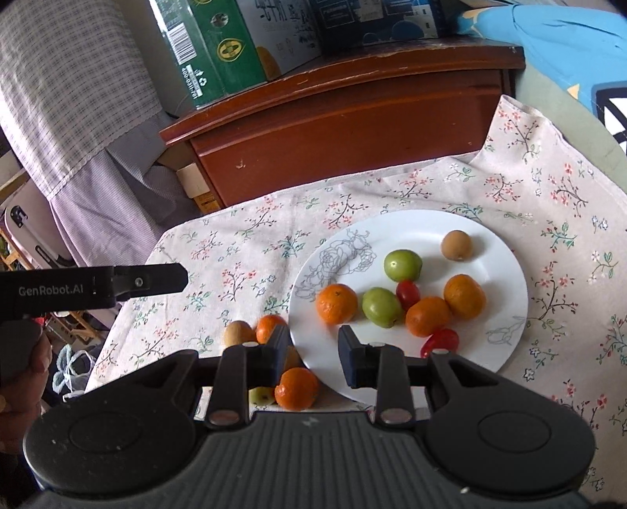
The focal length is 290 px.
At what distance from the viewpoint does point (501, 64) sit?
22.5 centimetres

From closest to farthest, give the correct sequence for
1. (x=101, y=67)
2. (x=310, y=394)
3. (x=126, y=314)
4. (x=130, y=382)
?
(x=130, y=382) → (x=310, y=394) → (x=126, y=314) → (x=101, y=67)

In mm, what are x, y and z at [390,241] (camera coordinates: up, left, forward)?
(22, -82, 288)

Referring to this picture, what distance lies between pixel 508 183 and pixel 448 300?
21.3cm

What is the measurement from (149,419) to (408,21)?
0.59 m

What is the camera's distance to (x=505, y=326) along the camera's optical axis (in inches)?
6.95

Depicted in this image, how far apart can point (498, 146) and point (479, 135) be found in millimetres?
35

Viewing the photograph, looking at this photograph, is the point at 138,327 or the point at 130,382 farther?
the point at 138,327

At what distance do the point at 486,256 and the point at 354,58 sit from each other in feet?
0.84

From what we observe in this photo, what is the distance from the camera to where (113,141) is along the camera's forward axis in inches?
18.49

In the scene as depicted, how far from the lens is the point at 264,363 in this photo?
0.317ft

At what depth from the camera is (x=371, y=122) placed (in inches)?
12.96

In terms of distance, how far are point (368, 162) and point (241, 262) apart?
21.3cm

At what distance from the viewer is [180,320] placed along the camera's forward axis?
31.6 centimetres

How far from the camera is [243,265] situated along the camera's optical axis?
13.66 inches

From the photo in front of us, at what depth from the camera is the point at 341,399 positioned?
0.20 meters

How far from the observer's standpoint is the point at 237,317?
0.29 meters

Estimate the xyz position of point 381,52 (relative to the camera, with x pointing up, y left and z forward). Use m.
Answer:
(0.243, -0.083, 0.265)

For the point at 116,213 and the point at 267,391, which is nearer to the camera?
the point at 267,391

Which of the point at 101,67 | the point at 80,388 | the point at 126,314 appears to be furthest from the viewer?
the point at 80,388

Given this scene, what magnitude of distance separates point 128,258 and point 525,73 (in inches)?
32.25

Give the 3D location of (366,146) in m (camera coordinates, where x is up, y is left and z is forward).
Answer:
(0.153, -0.074, 0.356)
